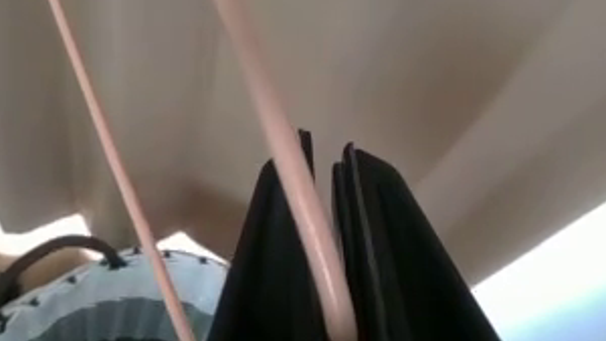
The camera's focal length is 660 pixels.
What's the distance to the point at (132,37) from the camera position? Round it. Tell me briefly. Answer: 64 centimeters from the camera.
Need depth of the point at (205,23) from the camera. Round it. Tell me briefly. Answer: 63 centimeters or so.
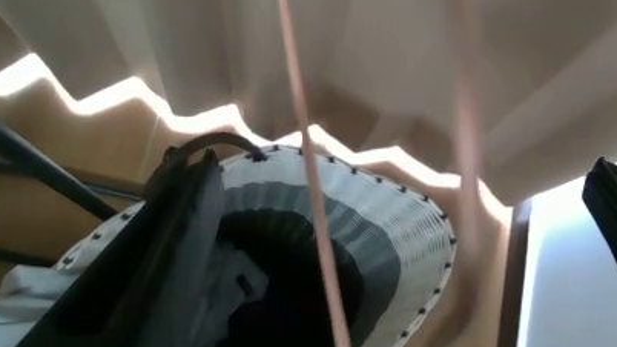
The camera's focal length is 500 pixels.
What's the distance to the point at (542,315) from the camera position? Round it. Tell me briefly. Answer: 85 centimeters from the camera.
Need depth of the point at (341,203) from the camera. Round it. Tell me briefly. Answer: 73 centimeters or so.
